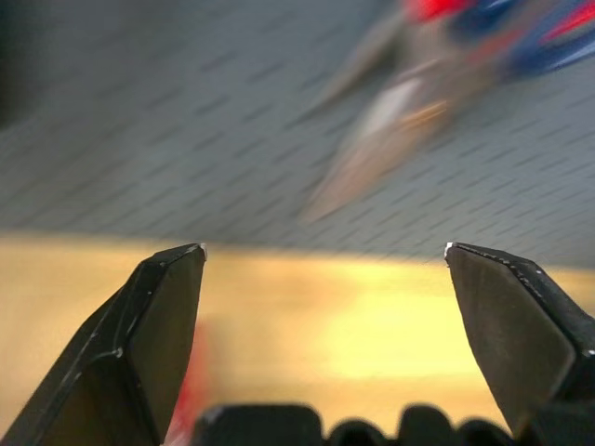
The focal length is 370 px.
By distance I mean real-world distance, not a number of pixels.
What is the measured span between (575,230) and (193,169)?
33.1 cm

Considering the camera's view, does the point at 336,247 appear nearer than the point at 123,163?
No

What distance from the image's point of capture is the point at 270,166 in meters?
0.243

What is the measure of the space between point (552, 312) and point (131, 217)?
0.869 ft

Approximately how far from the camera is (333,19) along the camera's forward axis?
0.171 meters

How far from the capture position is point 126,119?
20.7 cm

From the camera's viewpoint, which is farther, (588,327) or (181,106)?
(181,106)

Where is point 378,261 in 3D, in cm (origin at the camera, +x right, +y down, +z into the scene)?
(7.3, 3.2, 32.6)

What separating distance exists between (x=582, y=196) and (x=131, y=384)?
0.346 meters

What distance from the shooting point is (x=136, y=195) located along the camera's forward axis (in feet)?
0.832

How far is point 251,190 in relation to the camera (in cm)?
25.9

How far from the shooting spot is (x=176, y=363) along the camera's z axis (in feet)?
0.258

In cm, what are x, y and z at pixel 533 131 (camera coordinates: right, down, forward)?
(15.3, -6.1, 23.5)

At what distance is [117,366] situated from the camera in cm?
6.0

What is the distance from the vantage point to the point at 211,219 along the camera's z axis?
0.280 meters

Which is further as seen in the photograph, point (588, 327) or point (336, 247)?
point (336, 247)

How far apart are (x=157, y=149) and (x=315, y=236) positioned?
0.142m

